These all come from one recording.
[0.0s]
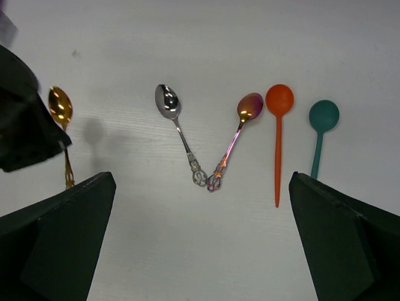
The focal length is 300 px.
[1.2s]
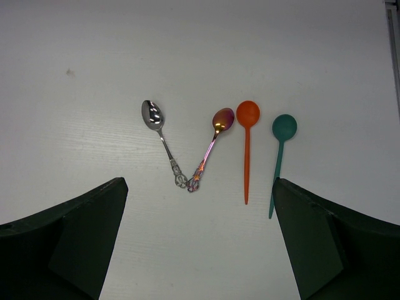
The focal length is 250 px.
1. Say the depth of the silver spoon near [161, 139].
Estimated at 426 mm.
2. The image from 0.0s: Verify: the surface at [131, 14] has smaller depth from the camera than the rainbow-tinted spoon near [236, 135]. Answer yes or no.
No.
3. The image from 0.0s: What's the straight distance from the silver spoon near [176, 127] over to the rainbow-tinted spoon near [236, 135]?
Roughly 90 mm in a straight line.
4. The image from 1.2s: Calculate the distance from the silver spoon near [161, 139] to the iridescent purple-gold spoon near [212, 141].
About 88 mm.
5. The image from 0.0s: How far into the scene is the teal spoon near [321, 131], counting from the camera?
It's 415 mm away.
